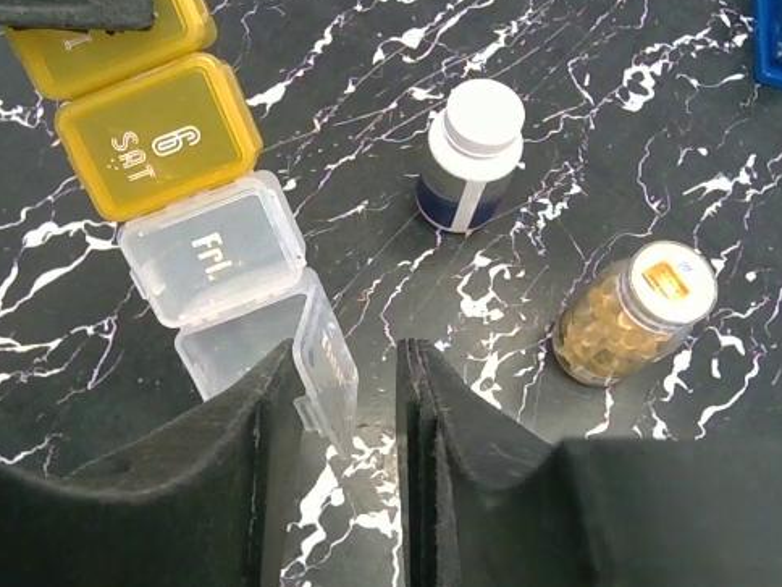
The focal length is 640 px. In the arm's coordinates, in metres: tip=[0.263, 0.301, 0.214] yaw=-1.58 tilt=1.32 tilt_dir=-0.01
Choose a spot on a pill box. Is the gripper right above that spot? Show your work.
Pill box: at (168, 135)
Going straight down, the gripper lands at: (349, 472)
Offset right in the image ≈ -0.041 m
Offset up in the image ≈ 0.043 m
Image right, in the arm's axes = (cos(yaw), sin(yaw)) = (cos(-1.58), sin(-1.58)) = (-0.009, -1.000)
Image up, in the arm's axes = (-sin(yaw), cos(yaw)) = (1.000, -0.009)
Move = offset right * image right + offset up * image up = -0.041 * (-0.009, -1.000) + 0.043 * (1.000, -0.009) = (0.043, 0.041) m
Goal = tip + move = (0.263, 0.301) + (0.043, 0.041) = (0.306, 0.342) m
Distance to move = sqrt(0.043^2 + 0.041^2) = 0.059 m
Lined up (within 0.02 m)? 0.059 >= 0.02, so no
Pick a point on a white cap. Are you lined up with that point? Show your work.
White cap: at (485, 115)
Going straight down, the gripper lands at: (349, 472)
Offset right in the image ≈ 0.065 m
Offset up in the image ≈ 0.156 m
Image right, in the arm's axes = (cos(yaw), sin(yaw)) = (cos(-1.58), sin(-1.58)) = (-0.009, -1.000)
Image up, in the arm's axes = (-sin(yaw), cos(yaw)) = (1.000, -0.009)
Move = offset right * image right + offset up * image up = 0.065 * (-0.009, -1.000) + 0.156 * (1.000, -0.009) = (0.155, -0.066) m
Goal = tip + move = (0.263, 0.301) + (0.155, -0.066) = (0.418, 0.235) m
Distance to move = sqrt(0.155^2 + (-0.066)^2) = 0.168 m
Lined up (within 0.02 m)? 0.168 >= 0.02, so no
